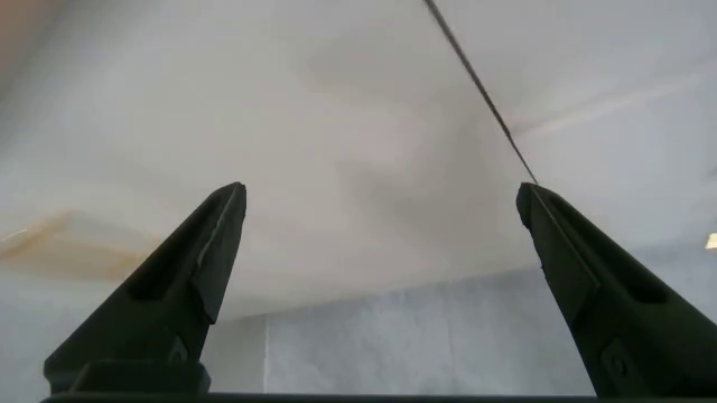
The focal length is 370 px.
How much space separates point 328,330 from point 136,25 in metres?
0.904

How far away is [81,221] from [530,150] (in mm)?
339

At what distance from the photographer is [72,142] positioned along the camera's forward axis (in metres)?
0.198

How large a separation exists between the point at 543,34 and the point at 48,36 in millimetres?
199

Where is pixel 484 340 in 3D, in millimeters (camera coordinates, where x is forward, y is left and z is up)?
(718, -248, -277)

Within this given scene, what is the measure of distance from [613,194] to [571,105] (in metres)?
0.160

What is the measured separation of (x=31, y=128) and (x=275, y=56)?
13.5 centimetres

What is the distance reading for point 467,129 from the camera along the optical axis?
21.6 centimetres

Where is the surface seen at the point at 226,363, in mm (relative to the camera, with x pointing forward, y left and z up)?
(919, 331, -412)

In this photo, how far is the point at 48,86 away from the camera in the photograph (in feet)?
0.529

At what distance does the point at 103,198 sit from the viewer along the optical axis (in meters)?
0.256

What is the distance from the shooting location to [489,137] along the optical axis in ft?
0.739

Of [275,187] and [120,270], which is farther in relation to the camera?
[120,270]

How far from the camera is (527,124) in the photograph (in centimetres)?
21.5

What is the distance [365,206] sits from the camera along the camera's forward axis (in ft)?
0.990

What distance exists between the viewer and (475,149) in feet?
0.774

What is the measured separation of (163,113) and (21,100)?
0.059 m

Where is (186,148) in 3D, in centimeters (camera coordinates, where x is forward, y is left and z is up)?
(21.1, 9.9, 3.0)

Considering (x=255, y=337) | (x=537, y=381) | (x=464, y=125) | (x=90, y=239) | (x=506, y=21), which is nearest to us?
(x=506, y=21)

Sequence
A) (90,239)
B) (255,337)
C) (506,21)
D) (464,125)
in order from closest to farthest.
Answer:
(506,21), (464,125), (90,239), (255,337)

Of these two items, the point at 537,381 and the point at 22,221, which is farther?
the point at 537,381

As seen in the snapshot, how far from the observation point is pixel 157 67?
0.157m

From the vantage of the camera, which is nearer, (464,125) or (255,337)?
(464,125)
